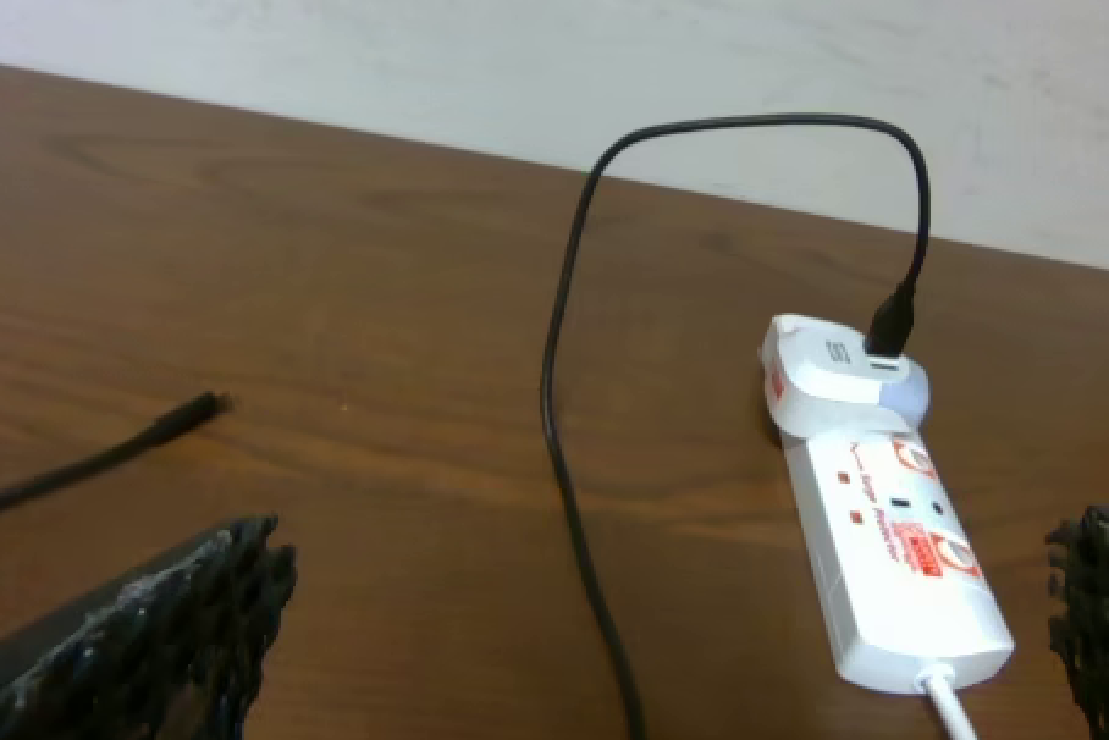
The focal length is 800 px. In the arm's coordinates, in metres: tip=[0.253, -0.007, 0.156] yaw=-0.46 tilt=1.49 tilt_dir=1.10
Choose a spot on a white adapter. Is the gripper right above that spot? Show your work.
White adapter: pixel (912, 616)
Spot straight below the gripper: below the image
Error right in the image ≈ 0.119 m
Error up in the image ≈ 0.128 m
Image right, in the arm's axes = (cos(yaw), sin(yaw)) = (cos(-0.46), sin(-0.46)) = (0.896, -0.444)
Image up, in the arm's axes = (-sin(yaw), cos(yaw)) = (0.444, 0.896)
Move = error right × image right + error up × image up = 0.119 × (0.896, -0.444) + 0.128 × (0.444, 0.896) = (0.163, 0.062) m
New position = tip + move = (0.253, -0.007) + (0.163, 0.062) = (0.416, 0.055) m
Distance to move = √(0.163² + 0.062²) = 0.174 m
Lined up (within 0.02 m)? 0.174 ≥ 0.02, so no
